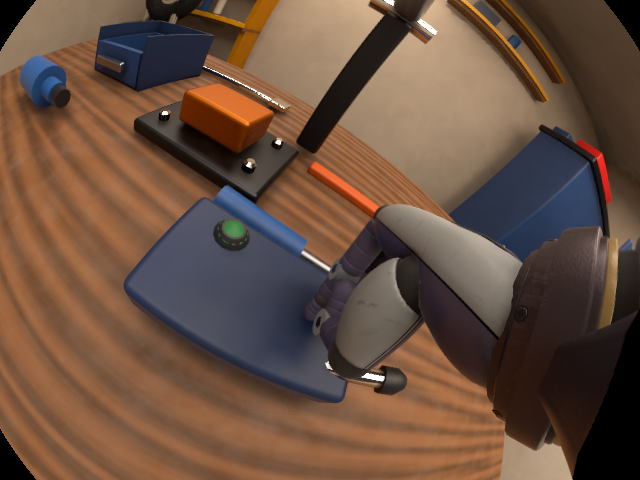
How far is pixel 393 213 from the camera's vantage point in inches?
4.33

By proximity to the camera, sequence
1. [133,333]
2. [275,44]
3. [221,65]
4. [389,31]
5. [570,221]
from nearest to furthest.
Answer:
[133,333]
[389,31]
[221,65]
[570,221]
[275,44]

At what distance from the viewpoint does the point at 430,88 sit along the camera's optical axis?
1697mm

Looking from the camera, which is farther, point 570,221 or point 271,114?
point 570,221

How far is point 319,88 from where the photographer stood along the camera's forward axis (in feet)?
6.577

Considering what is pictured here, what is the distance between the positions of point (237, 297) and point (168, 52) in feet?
1.800

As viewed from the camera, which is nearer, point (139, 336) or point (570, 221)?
point (139, 336)

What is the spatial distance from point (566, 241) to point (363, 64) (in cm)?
39.3

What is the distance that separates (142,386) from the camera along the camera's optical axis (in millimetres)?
119

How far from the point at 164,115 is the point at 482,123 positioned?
2686 millimetres

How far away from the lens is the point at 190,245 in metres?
0.160

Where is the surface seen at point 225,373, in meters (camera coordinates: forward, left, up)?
(0.170, 0.088, -0.124)

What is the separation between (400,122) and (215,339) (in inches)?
98.12

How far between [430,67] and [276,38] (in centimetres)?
161.8

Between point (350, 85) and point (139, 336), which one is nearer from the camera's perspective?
point (139, 336)

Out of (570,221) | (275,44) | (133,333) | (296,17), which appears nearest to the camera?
(133,333)

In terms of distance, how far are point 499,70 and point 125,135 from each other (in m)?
2.832

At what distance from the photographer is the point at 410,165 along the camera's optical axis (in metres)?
2.330

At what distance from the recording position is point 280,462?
13.6cm

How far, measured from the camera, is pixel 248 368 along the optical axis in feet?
0.444

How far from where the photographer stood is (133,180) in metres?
0.214

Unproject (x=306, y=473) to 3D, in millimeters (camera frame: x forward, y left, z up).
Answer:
(137, 14, -235)

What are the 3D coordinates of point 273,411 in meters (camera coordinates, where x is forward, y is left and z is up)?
(0.169, 0.045, -0.166)
